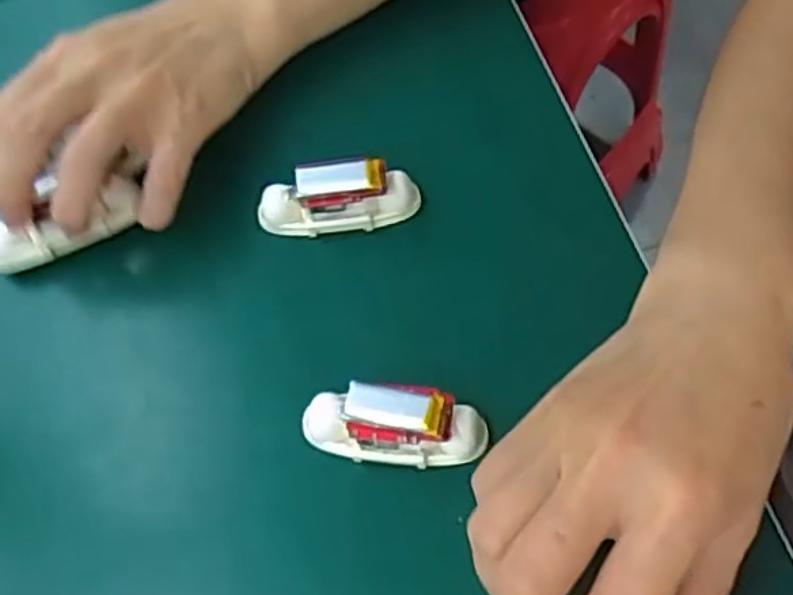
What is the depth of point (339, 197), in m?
0.323
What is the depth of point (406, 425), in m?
0.274
